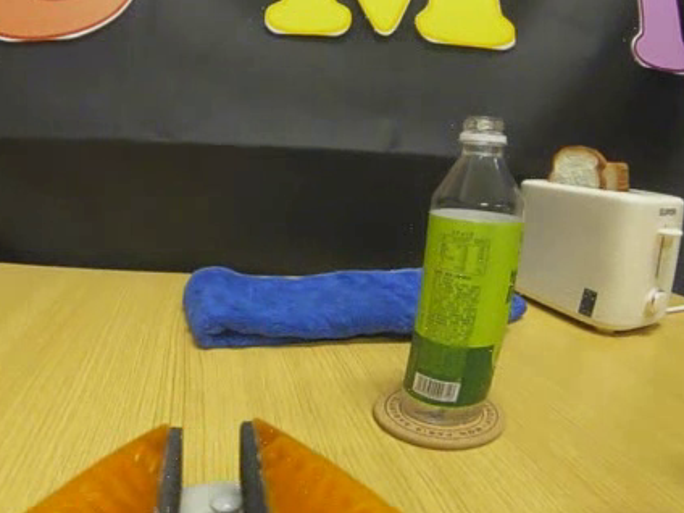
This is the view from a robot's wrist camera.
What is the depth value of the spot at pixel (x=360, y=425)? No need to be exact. 31cm.
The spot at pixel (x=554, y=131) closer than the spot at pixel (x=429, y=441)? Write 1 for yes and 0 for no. 0
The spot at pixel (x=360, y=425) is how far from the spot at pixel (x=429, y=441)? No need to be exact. 5cm.
